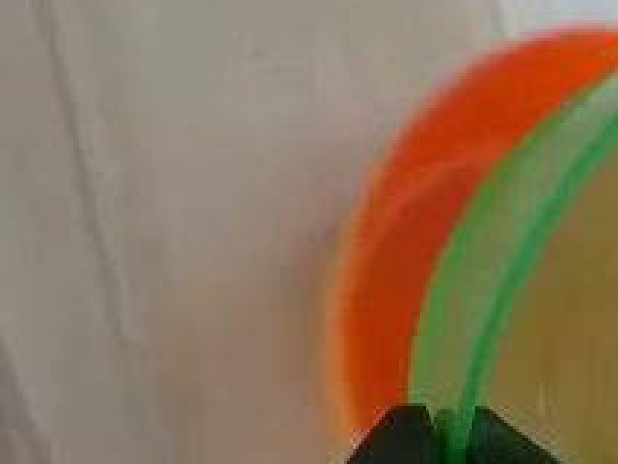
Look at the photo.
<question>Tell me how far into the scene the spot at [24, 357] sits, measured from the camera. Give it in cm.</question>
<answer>I'd say 33.0 centimetres.</answer>
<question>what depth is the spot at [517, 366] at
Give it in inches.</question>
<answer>Depth: 5.4 inches.</answer>
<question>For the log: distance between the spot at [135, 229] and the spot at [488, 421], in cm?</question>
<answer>My estimate is 11.7 centimetres.</answer>
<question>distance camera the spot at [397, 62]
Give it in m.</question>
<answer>Estimated at 0.221 metres.</answer>
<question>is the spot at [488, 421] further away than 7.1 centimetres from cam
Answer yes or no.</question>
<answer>yes</answer>
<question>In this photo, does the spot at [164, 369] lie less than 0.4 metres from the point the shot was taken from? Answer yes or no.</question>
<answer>yes</answer>
